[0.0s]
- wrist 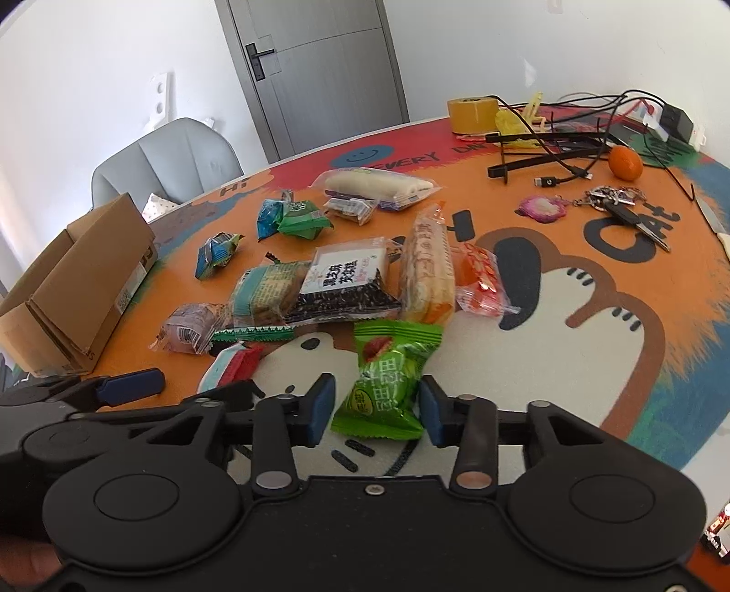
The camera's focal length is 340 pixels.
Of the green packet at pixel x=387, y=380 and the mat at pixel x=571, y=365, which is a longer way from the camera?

The mat

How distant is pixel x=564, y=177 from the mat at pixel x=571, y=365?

24.7 centimetres

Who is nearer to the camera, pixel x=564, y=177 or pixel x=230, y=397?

Pixel x=230, y=397

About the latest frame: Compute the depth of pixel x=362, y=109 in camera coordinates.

179.4 centimetres

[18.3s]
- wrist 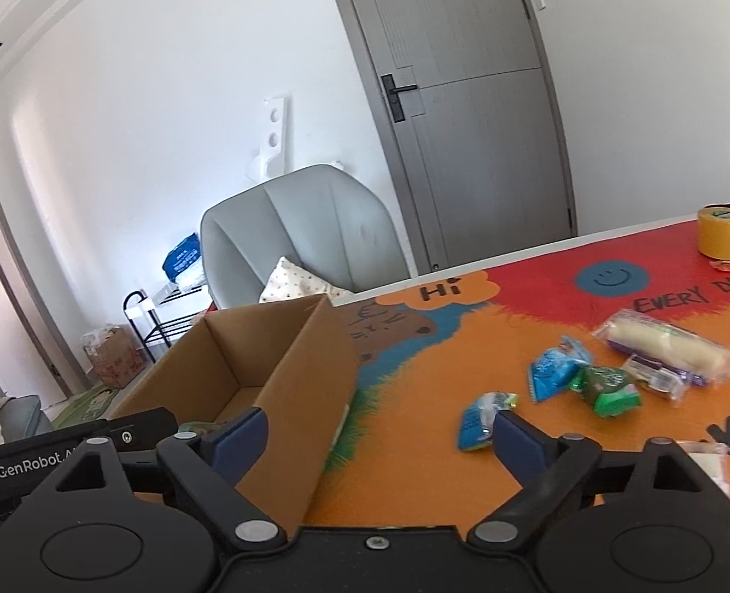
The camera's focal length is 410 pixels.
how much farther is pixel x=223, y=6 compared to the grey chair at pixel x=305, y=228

54.0 centimetres

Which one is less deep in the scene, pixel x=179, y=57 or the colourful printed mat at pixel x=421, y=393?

The colourful printed mat at pixel x=421, y=393

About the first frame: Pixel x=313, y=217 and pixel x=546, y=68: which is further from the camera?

Pixel x=546, y=68

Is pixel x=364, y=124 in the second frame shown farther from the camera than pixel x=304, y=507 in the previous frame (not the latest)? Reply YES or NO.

YES

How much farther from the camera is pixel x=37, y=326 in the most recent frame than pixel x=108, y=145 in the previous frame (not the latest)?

73.1 centimetres

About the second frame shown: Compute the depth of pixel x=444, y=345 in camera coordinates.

41.9 centimetres

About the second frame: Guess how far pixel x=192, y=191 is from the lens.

198.5 centimetres

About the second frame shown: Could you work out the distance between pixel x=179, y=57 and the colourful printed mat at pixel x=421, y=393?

210.4 centimetres

